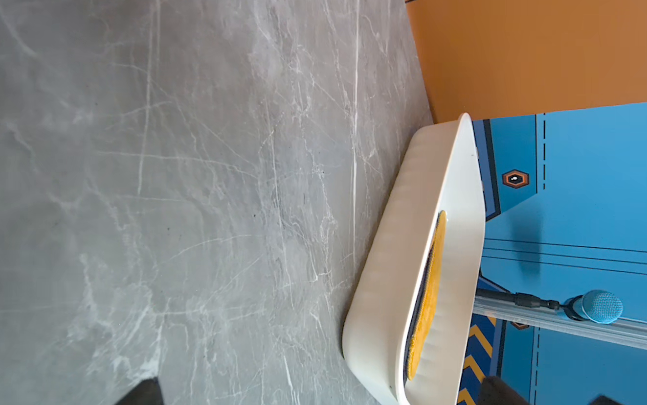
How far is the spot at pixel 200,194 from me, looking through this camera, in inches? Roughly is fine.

8

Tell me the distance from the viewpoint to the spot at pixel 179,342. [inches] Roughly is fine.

7

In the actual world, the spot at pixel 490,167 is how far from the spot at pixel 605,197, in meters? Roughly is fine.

0.19

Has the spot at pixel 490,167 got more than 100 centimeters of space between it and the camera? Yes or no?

No

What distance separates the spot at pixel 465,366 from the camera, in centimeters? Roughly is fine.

86

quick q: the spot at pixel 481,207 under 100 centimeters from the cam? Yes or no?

Yes

